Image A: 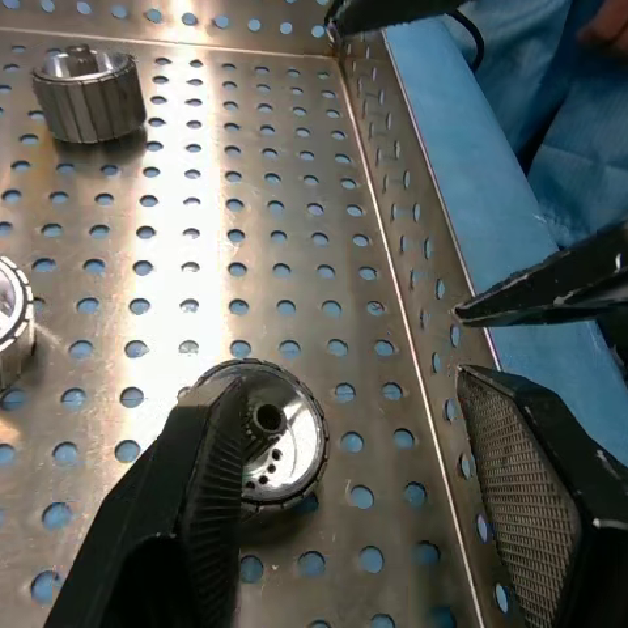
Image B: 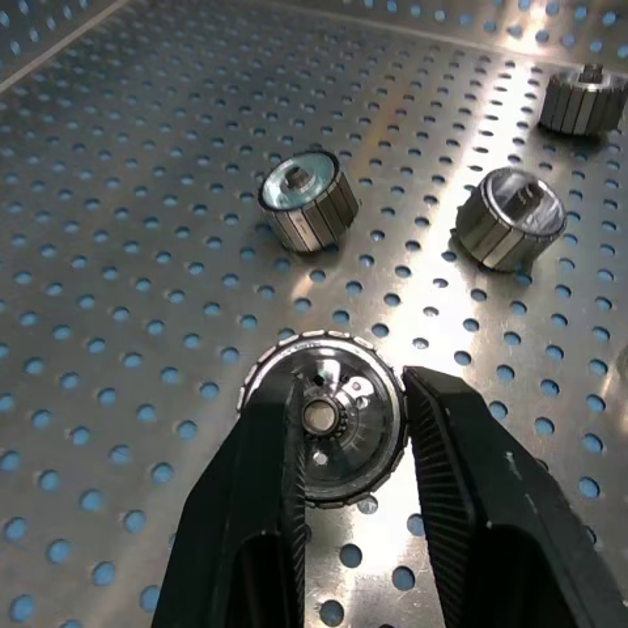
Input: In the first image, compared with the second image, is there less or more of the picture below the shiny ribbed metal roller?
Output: more
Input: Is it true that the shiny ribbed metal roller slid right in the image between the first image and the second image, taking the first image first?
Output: yes
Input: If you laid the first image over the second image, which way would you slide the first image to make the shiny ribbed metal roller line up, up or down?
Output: down
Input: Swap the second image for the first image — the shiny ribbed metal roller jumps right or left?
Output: left
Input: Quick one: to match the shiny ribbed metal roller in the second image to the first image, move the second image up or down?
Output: up
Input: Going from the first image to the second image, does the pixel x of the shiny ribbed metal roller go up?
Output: yes
